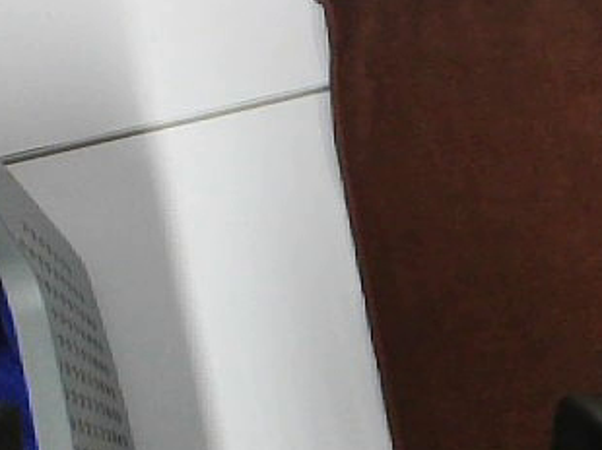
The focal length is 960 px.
What is the true 3D distance from the surface at column 154, row 435 to the surface at column 366, row 105? Give it in centimeters.
Roughly 18.9 centimetres.
What's the distance to the surface at column 494, row 276 from the camera position? Give it in centimeters.
Roughly 45.0 centimetres.
How far back from the lens is the surface at column 243, row 80? Give it in centimeters.
Roughly 48.5 centimetres.
Straight-line distance, the surface at column 22, row 72 to the surface at column 204, row 288? Give it in centimeters.
Roughly 15.0 centimetres.
